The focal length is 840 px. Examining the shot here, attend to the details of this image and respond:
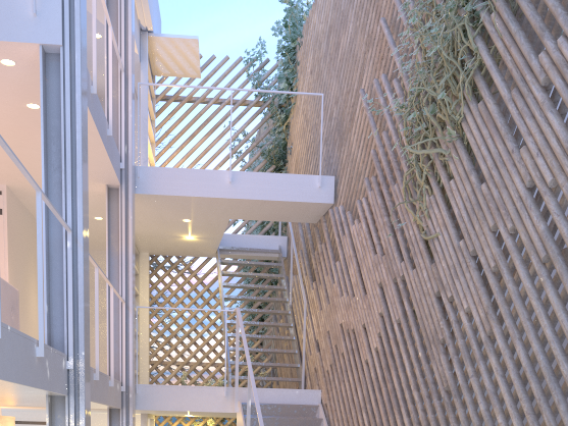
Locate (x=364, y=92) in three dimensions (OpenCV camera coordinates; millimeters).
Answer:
(440, -595, 5221)

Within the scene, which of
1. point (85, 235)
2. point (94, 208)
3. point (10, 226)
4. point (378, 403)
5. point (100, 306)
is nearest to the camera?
point (85, 235)

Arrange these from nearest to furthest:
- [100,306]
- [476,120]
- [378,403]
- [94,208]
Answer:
1. [476,120]
2. [378,403]
3. [94,208]
4. [100,306]

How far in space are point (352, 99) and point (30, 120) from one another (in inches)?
77.4

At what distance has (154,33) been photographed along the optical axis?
7115mm

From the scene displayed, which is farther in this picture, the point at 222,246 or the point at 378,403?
the point at 222,246

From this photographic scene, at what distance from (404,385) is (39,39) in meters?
2.02

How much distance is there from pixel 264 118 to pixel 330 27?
160 cm

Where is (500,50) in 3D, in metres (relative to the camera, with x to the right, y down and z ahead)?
(0.74, -0.50, 3.32)

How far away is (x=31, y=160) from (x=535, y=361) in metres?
3.33

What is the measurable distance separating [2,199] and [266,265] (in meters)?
2.32

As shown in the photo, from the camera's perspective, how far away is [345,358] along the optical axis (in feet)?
16.4

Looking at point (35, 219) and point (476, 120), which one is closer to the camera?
point (476, 120)

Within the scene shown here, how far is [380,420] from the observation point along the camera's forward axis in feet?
13.9

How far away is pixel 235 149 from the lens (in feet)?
25.8

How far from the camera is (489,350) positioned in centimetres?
302

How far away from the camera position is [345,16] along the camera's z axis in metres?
6.09

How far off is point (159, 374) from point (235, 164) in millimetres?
1851

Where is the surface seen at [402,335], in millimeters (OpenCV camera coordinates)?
(557, 540, 4064)

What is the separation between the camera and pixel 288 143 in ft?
25.6

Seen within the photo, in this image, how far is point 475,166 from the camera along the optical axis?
3560 mm

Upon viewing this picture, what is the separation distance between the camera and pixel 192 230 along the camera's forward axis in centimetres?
666

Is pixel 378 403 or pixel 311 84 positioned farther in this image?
pixel 311 84
